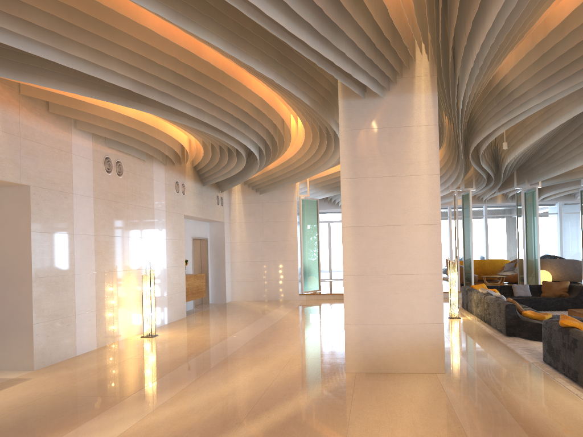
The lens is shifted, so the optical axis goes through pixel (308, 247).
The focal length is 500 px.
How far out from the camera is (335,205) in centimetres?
2200

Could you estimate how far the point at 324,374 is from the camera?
6425 mm

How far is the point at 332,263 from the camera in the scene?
78.2 feet

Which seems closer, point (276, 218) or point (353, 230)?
point (353, 230)

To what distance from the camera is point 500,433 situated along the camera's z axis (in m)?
4.25

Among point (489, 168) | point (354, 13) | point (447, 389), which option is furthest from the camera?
point (489, 168)

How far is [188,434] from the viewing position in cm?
441

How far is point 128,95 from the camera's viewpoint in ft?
21.3

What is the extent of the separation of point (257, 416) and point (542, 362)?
13.3ft

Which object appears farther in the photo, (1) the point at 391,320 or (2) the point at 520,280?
(2) the point at 520,280

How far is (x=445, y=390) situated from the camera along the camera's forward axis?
18.3ft

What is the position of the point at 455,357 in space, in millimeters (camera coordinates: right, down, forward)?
(2113, 1577, 7271)

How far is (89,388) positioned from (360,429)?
346 cm

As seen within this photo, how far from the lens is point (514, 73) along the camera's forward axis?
6760mm

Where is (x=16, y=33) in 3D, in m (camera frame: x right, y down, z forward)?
(-2.68, -1.96, 4.62)

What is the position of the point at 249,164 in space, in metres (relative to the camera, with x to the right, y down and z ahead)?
(-1.46, -2.06, 12.44)

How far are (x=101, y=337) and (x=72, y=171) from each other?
9.47ft

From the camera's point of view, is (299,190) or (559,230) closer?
(299,190)

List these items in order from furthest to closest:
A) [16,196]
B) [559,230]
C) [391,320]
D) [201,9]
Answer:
1. [559,230]
2. [16,196]
3. [391,320]
4. [201,9]

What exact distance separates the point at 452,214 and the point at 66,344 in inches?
736

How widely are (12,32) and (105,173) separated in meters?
4.65

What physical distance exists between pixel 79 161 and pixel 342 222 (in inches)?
185

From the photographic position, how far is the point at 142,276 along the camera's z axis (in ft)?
32.0
